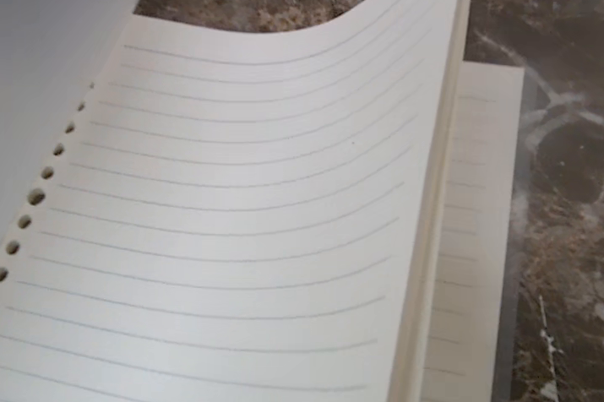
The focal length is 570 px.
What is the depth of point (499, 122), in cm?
21.4
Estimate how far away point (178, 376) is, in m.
0.177
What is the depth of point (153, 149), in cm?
21.8
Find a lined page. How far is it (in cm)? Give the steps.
Position in the image: (468, 292)
Opposite edges: (424, 369), (492, 376)
Span in pixels = √((492 − 424)² + (376 − 369)²) = 68 px
Actual span ≈ 2.1 cm
Depth = focal length × actual span / span in pixels = 570 × 2.1 / 68 = 17.6 cm
